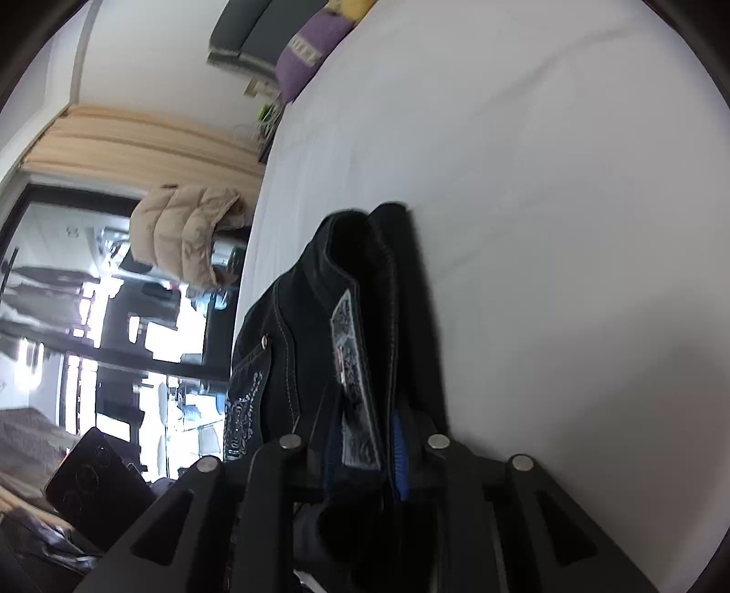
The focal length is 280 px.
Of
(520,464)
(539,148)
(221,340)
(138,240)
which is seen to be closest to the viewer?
(520,464)

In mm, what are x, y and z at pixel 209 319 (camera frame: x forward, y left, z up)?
(1469, 899, -37)

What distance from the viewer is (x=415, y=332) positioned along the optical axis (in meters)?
0.134

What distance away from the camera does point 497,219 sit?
11.8cm

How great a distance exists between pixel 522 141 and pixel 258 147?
234.2cm

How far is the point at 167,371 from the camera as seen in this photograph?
1133 millimetres

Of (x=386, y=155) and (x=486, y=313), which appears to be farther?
(x=386, y=155)

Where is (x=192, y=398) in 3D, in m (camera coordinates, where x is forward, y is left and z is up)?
(2.182, 1.587, -0.792)

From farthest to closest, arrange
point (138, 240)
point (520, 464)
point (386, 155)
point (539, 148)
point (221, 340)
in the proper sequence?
point (221, 340), point (138, 240), point (386, 155), point (539, 148), point (520, 464)

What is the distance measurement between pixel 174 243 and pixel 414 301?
4.617 feet

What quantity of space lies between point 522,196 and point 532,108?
0.201ft

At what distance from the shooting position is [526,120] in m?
0.107

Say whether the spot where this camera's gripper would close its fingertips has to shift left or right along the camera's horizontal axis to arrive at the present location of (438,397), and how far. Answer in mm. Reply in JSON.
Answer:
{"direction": "right", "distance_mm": 33}

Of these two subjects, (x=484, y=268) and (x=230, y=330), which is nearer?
(x=484, y=268)

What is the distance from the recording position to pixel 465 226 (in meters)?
0.134

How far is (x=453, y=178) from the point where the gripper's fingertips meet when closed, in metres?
0.127

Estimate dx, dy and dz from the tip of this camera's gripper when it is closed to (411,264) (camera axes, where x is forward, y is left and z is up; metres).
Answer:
(0.023, -0.025, 0.063)

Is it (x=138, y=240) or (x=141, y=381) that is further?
(x=141, y=381)

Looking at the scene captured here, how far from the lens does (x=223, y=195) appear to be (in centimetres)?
128.2

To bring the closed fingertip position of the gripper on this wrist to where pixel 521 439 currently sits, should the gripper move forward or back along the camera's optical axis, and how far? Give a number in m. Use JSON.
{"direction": "back", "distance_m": 0.041}

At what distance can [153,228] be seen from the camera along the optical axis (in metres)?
1.080

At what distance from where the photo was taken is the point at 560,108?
0.089 metres

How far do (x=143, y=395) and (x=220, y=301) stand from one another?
1.394 metres

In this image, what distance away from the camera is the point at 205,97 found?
1452 millimetres

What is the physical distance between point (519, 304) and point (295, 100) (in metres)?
1.244

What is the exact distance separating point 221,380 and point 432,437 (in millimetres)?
1440

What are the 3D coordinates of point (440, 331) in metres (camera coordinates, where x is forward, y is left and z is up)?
(0.133, -0.037, -0.009)
